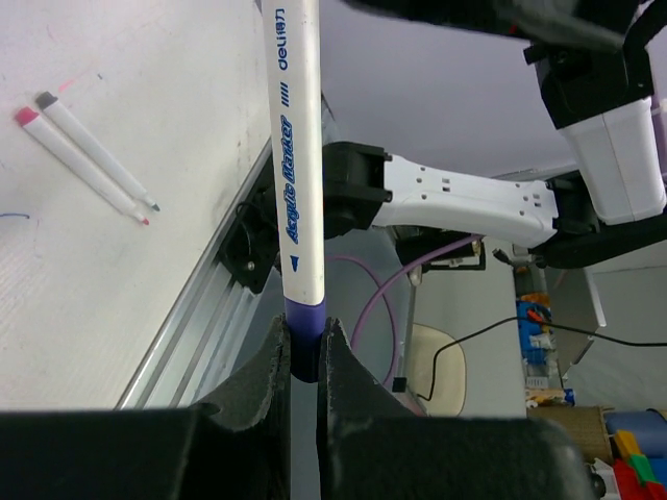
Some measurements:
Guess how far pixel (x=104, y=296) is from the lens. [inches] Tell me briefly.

Approximately 11.6 in.

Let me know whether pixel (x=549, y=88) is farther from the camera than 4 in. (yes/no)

yes

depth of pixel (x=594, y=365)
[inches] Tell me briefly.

Maybe 88.6 in.

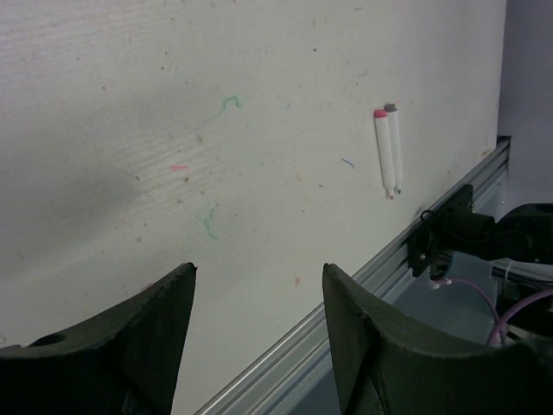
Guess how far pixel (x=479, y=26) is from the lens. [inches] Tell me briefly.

Approximately 19.3 in.

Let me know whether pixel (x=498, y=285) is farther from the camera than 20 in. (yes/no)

yes

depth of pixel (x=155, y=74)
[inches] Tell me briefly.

Maybe 8.1 in.

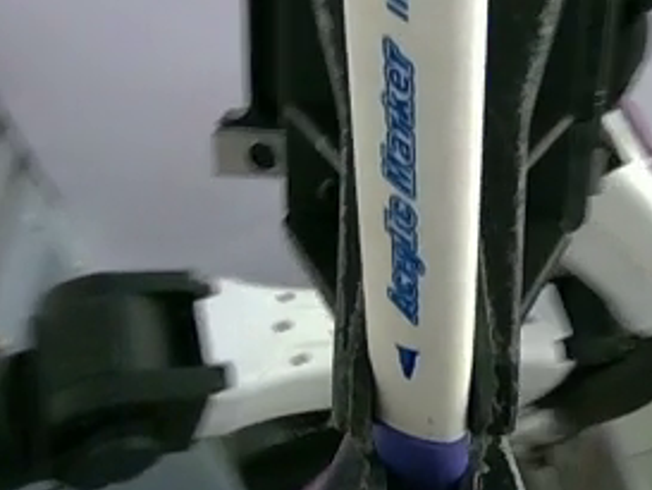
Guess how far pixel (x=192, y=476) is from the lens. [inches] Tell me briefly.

Approximately 32.8 in.

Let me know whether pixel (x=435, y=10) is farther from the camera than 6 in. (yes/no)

no

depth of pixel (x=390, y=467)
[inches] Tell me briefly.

Maybe 5.1 in.

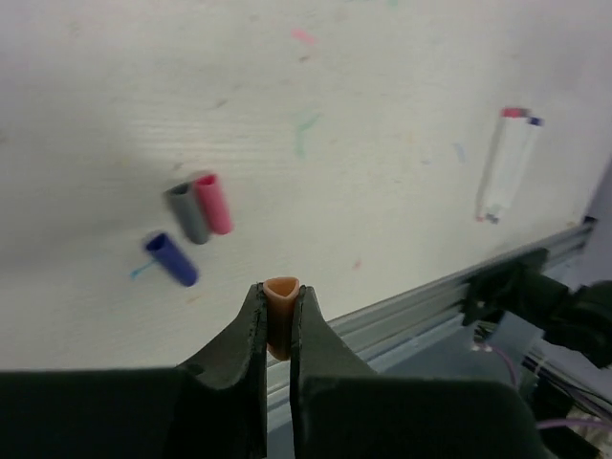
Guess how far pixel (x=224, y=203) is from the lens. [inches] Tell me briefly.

Approximately 7.5 in.

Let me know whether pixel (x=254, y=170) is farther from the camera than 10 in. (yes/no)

no

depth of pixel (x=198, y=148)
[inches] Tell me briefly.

Maybe 7.0 in.

